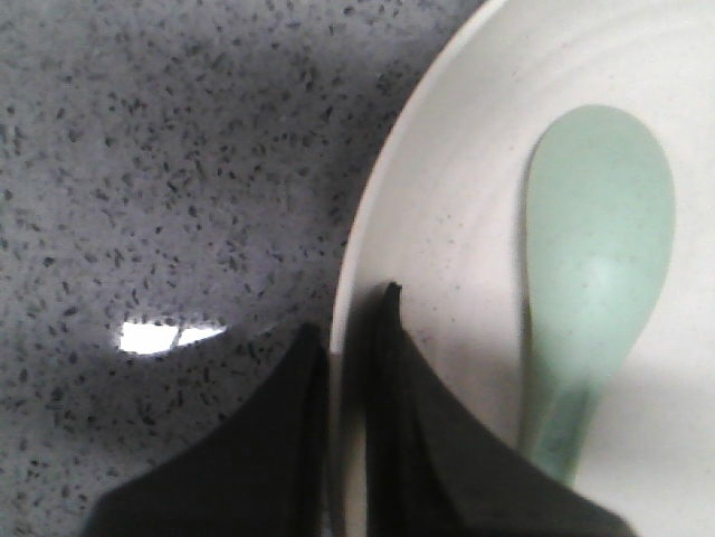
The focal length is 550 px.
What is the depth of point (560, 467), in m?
0.148
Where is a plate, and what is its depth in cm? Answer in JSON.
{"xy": [436, 229], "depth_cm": 14.1}
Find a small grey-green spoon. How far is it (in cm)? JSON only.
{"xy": [599, 184], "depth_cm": 14.7}
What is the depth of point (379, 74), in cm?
14.0
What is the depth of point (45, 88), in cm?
13.3
